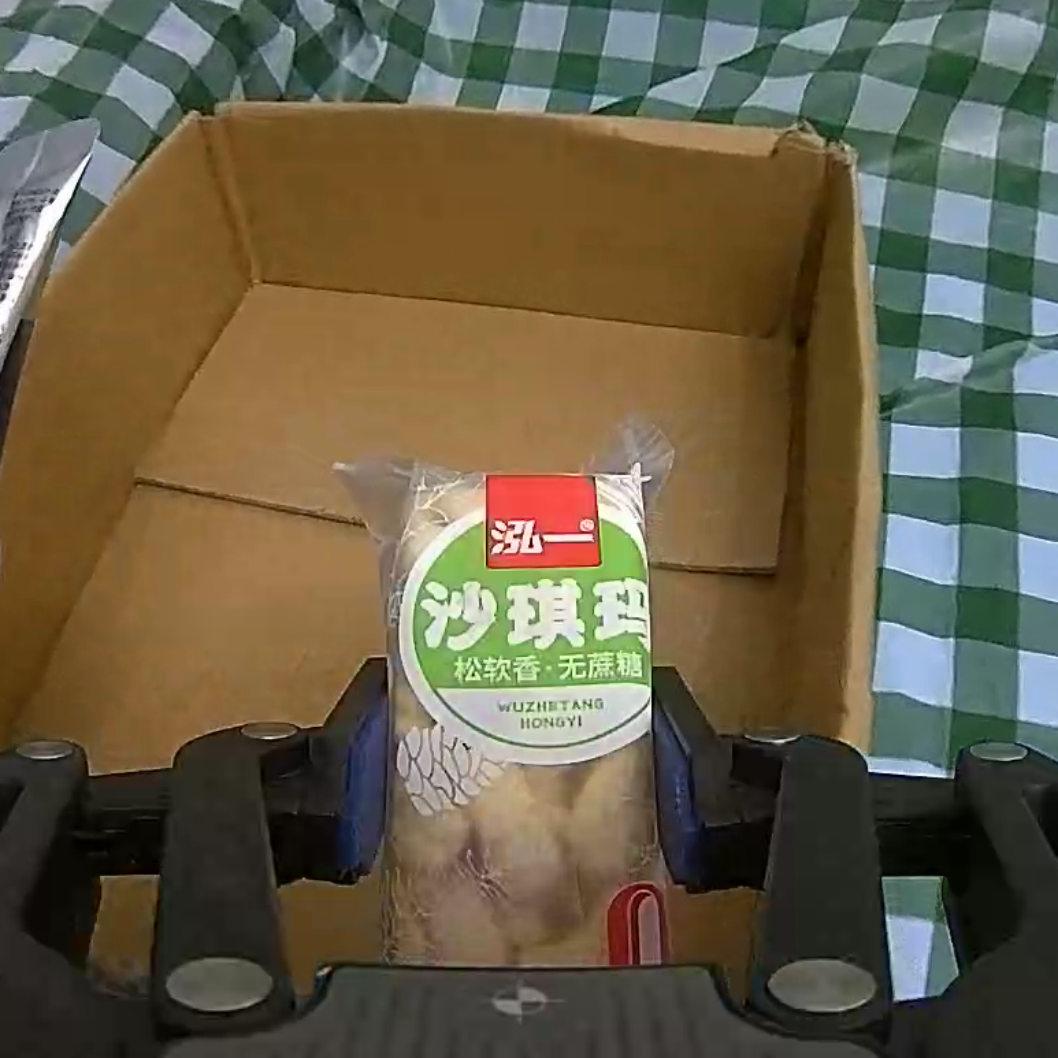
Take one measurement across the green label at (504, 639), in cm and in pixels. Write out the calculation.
Actual span ~ 3.3 cm
Edge pixels: (398, 651), (648, 625)
Apparent span = sqrt((648 - 398)**2 + (651 - 625)**2) = 251 px
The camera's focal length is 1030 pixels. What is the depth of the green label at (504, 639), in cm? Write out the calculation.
Depth = focal length * actual span / apparent span = 1030 * 3.3 / 251 = 13.5 cm
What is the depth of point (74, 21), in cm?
45.7
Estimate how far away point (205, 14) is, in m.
0.509
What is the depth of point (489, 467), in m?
0.404
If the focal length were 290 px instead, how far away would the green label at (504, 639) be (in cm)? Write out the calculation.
Depth = focal length * actual span / apparent span = 290 * 3.3 / 251 = 3.8 cm
